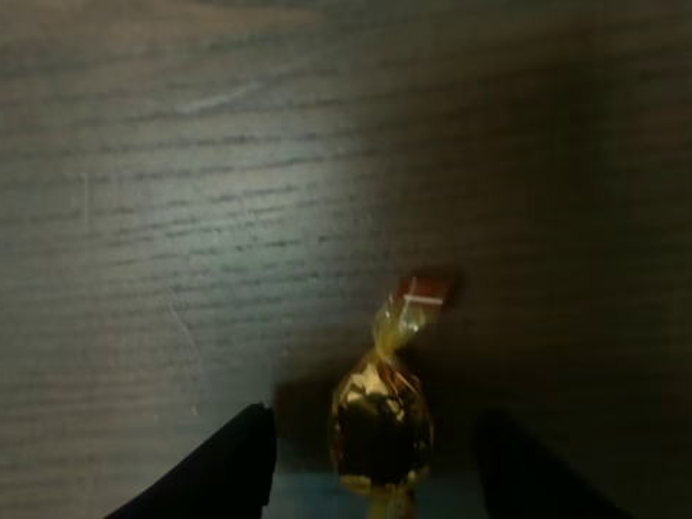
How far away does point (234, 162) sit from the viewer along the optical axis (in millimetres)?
98

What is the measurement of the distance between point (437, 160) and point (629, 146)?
3.8cm

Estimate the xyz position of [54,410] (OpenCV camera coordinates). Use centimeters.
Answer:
(-6.5, 3.4, 11.0)

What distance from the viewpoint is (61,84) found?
0.325 ft

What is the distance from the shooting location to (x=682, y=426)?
9.5 centimetres

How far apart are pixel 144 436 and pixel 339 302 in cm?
5.4

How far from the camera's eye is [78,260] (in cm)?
10.4

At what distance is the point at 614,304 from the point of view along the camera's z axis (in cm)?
9.4

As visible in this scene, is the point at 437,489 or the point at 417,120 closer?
the point at 437,489

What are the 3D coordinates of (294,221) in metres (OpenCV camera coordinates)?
(-0.010, -0.008, 0.098)

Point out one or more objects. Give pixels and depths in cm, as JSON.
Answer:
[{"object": "gold-wrapped candy", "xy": [384, 418], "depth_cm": 8.8}]

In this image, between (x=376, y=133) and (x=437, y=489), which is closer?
(x=437, y=489)

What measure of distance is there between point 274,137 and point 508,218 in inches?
1.96

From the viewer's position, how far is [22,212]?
10.4 cm

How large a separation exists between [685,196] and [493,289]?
0.139ft

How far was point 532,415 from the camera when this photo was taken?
0.324ft

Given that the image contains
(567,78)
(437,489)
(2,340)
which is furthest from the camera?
(2,340)

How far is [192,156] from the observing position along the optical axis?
0.10 meters
